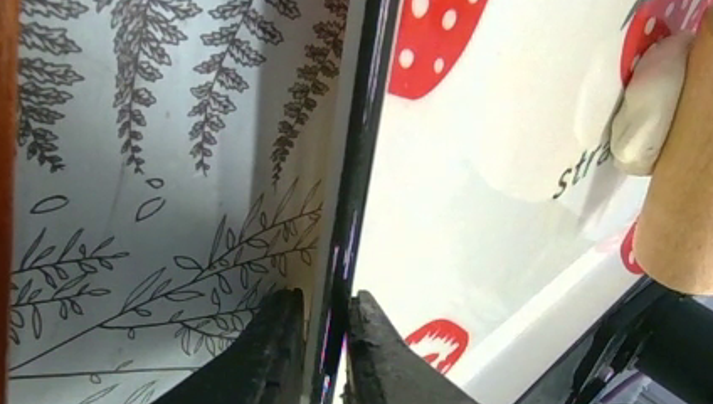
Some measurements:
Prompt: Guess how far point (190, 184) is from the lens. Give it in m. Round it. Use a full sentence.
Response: The estimated depth of point (190, 184) from the camera is 0.11 m.

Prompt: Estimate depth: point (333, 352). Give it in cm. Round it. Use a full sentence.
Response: Point (333, 352) sits 14 cm from the camera.

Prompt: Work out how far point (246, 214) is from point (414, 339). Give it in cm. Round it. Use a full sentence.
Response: The real-world distance between point (246, 214) and point (414, 339) is approximately 9 cm.

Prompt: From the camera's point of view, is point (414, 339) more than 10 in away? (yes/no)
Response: No.

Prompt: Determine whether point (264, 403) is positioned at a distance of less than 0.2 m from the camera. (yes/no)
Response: Yes.

